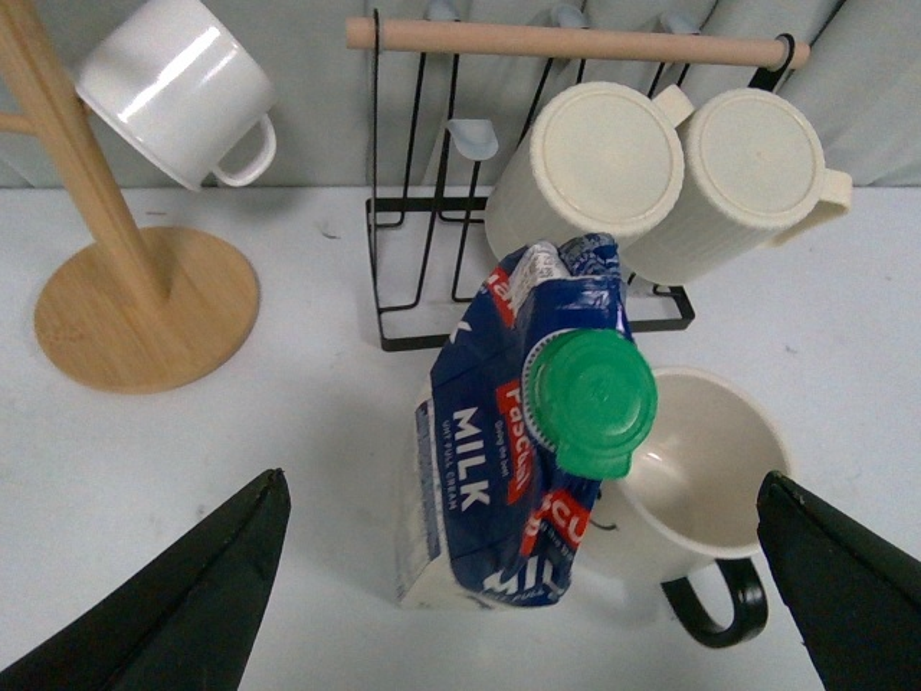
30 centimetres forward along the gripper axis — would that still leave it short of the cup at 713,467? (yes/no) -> no
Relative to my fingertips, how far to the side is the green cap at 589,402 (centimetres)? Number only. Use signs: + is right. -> 2.2
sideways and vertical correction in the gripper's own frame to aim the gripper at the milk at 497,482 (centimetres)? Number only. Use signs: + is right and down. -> 0.3, 6.3
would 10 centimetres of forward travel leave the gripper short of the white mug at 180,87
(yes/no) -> yes
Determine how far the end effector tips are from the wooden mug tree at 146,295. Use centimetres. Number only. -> 30.7
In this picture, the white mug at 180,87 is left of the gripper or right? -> left
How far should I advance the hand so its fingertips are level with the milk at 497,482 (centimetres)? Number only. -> 6.6
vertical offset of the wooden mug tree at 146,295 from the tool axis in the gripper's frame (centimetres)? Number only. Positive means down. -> 6.8
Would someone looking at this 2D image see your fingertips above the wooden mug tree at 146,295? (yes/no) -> no
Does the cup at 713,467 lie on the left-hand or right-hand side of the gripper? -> right
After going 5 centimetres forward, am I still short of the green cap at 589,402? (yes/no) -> no
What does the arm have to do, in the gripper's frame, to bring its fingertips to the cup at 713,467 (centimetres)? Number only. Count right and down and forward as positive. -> 13.3, 14.6, 16.8
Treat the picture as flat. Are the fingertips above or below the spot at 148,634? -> above
